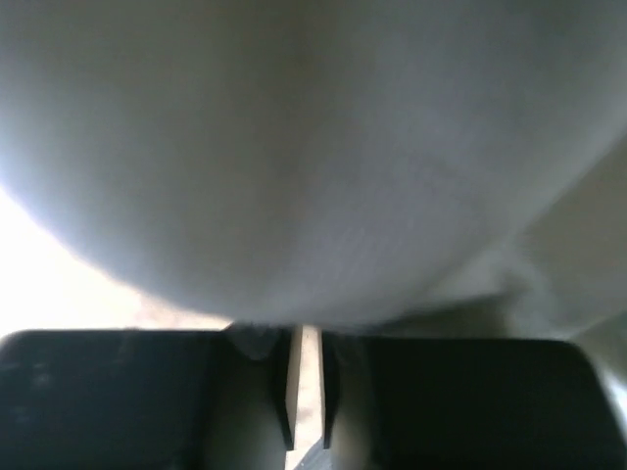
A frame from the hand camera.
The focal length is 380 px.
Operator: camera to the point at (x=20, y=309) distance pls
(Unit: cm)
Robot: 19.1 centimeters.
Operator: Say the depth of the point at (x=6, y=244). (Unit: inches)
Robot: 6.9 inches.
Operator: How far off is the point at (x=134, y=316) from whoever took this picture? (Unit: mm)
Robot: 175 millimeters.
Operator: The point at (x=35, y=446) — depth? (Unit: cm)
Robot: 2.9 centimeters.
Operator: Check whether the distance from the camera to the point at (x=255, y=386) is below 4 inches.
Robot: Yep.
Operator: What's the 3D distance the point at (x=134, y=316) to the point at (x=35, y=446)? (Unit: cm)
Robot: 16.0 centimeters.
